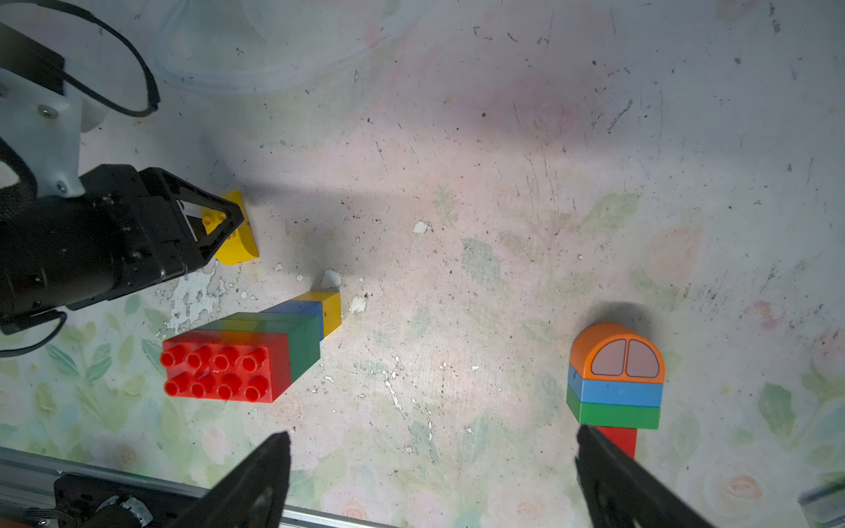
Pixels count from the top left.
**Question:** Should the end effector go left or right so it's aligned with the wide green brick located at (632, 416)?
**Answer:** Right.

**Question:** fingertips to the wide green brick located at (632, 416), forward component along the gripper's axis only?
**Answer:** ~11.1 centimeters.

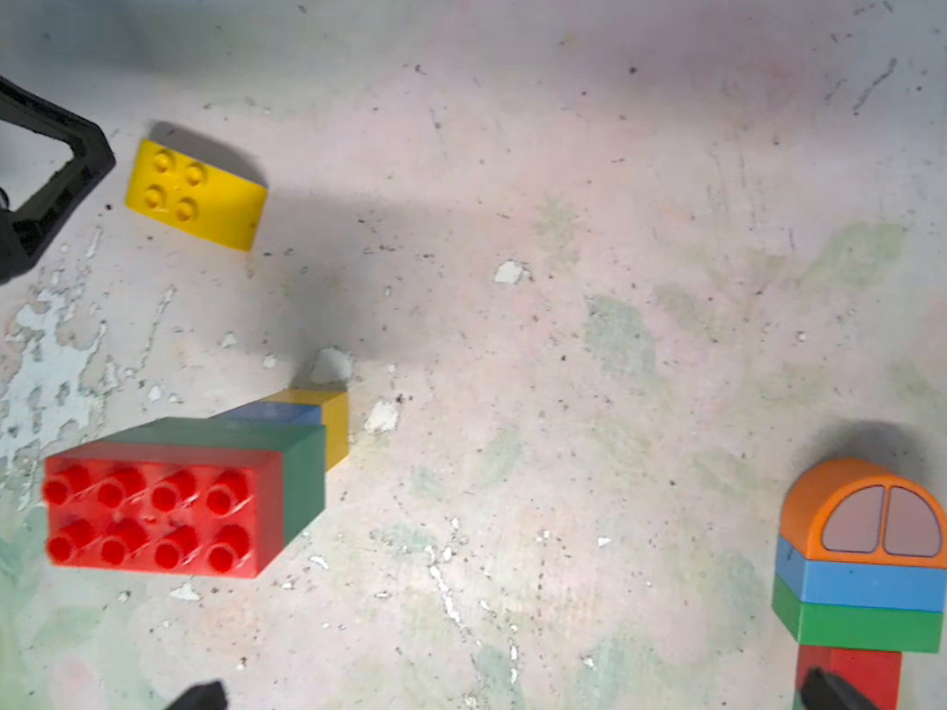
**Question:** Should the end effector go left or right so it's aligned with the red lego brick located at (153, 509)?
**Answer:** Left.

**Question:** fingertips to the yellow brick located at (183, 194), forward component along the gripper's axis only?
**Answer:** ~22.0 centimeters.

